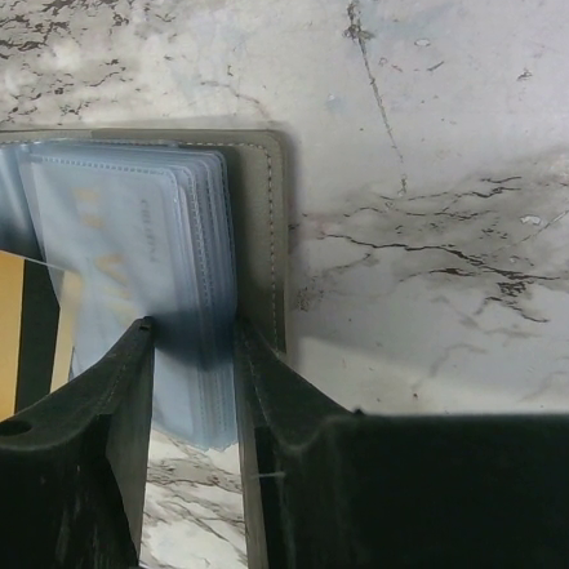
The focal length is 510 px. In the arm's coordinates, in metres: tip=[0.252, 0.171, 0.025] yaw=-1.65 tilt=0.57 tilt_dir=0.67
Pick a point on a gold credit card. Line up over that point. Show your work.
Gold credit card: pixel (14, 305)
Going straight down, the gripper lands at: (198, 329)
Gap right in the image ≈ -0.064 m
Gap up in the image ≈ -0.002 m
Image right, in the arm's axes = (cos(yaw), sin(yaw)) = (cos(-1.65), sin(-1.65)) = (-0.079, -0.997)
Image up, in the arm's axes = (-sin(yaw), cos(yaw)) = (0.997, -0.079)
Move = gap right · image right + gap up · image up = -0.064 · (-0.079, -0.997) + (-0.002) · (0.997, -0.079) = (0.003, 0.064) m
New position = tip + move = (0.252, 0.171) + (0.003, 0.064) = (0.255, 0.235) m
Length of the move = √(0.003² + 0.064²) = 0.064 m
Lined up before the move (within 0.02 m)? 0.064 ≥ 0.02, so no
